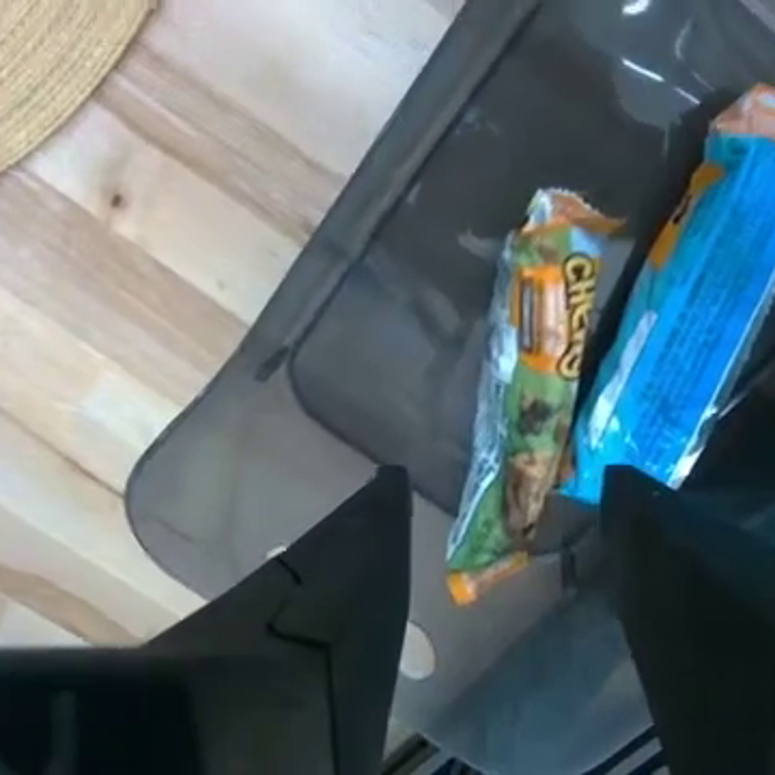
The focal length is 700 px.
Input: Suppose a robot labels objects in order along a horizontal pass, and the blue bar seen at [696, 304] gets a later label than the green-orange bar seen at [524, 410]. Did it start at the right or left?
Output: left
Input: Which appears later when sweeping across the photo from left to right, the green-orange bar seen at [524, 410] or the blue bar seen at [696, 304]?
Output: the blue bar
